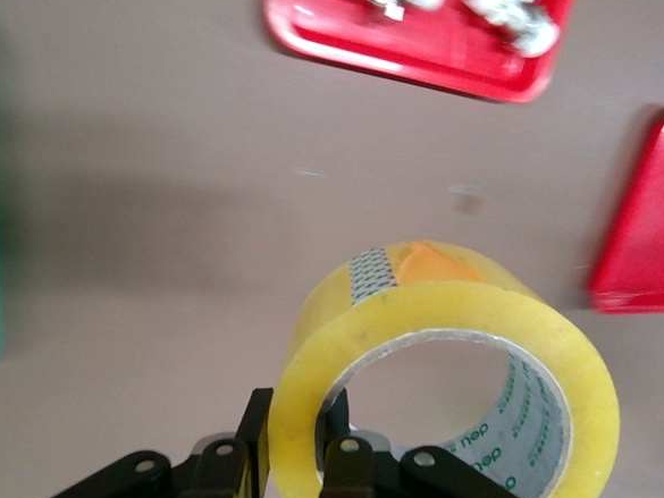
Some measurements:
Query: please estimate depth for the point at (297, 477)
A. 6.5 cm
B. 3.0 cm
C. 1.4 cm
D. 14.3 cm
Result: D.
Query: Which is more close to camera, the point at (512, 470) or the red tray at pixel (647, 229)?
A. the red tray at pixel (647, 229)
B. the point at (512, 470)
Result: B.
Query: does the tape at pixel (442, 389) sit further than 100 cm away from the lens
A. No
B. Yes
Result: A.
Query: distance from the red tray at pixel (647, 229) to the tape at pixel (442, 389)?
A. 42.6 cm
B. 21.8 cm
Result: A.
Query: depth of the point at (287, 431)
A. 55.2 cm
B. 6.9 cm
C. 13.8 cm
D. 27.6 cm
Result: C.
